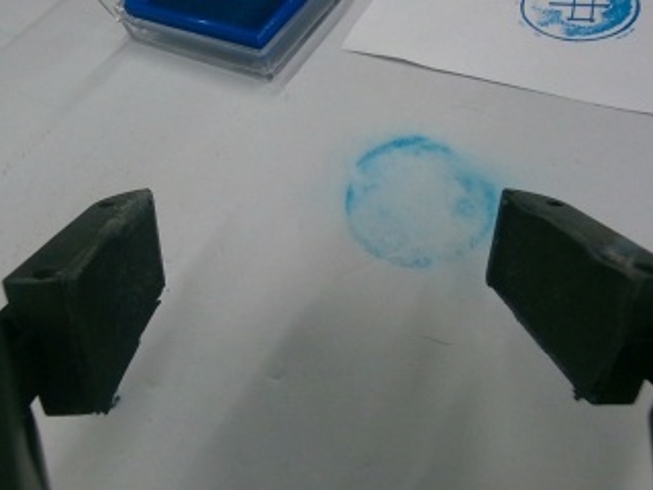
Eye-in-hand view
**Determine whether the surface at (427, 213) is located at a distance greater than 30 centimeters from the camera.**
No.

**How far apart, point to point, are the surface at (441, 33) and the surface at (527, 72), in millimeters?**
38 millimeters.

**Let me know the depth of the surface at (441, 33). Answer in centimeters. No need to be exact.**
18 centimeters.

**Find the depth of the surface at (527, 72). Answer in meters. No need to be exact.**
0.16 meters.

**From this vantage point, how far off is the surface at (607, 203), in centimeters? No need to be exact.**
13 centimeters.

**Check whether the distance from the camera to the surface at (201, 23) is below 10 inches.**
Yes.

